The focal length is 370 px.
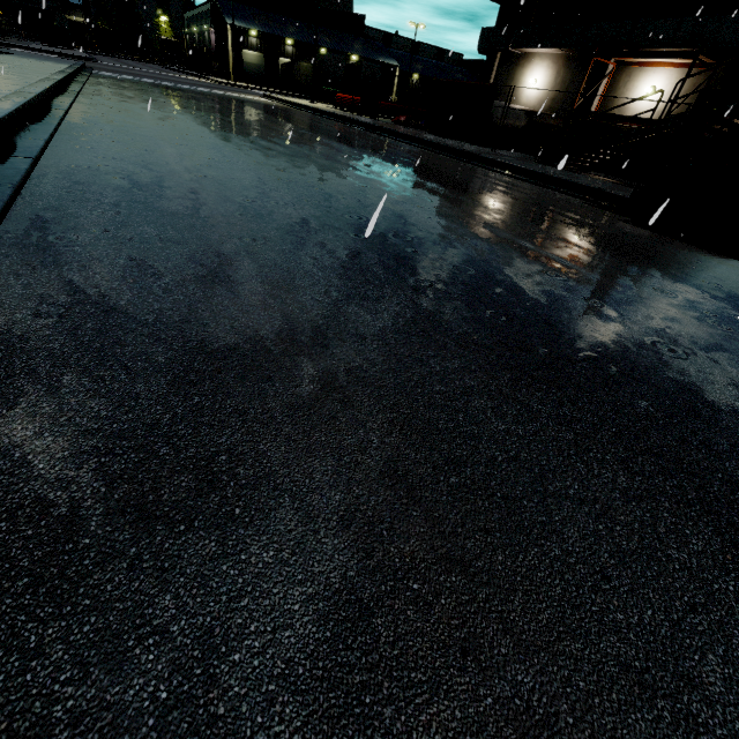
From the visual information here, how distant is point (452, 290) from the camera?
10.4ft

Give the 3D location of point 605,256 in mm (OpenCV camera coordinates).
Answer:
(3158, -1506, 4941)

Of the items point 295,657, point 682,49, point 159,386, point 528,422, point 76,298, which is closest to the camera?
point 295,657

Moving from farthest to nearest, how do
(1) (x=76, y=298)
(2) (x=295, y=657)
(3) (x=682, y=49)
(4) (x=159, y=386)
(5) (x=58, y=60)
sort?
(5) (x=58, y=60)
(3) (x=682, y=49)
(1) (x=76, y=298)
(4) (x=159, y=386)
(2) (x=295, y=657)

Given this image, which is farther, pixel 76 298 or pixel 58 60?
pixel 58 60

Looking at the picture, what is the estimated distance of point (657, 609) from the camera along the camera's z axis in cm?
123

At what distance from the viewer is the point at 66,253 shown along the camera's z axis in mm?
2635

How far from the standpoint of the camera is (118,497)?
4.12ft

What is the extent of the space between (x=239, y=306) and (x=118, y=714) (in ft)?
6.52

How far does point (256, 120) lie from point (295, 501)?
15120mm

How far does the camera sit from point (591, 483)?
1.64m

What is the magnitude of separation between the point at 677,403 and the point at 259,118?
1603cm

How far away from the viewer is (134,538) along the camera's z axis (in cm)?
116

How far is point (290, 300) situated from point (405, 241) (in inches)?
80.0

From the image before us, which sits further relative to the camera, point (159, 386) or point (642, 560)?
point (159, 386)

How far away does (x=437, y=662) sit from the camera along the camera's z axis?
1.02 meters

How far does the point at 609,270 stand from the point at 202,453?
191 inches

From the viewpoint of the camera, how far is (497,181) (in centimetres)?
949

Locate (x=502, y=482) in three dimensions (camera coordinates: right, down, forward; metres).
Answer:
(0.57, 0.48, 1.57)

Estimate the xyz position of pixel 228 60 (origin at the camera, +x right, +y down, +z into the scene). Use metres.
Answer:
(-18.90, -41.27, 49.38)

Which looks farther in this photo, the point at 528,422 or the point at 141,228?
the point at 141,228

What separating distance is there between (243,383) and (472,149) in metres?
15.4

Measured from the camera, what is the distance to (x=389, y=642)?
104 centimetres
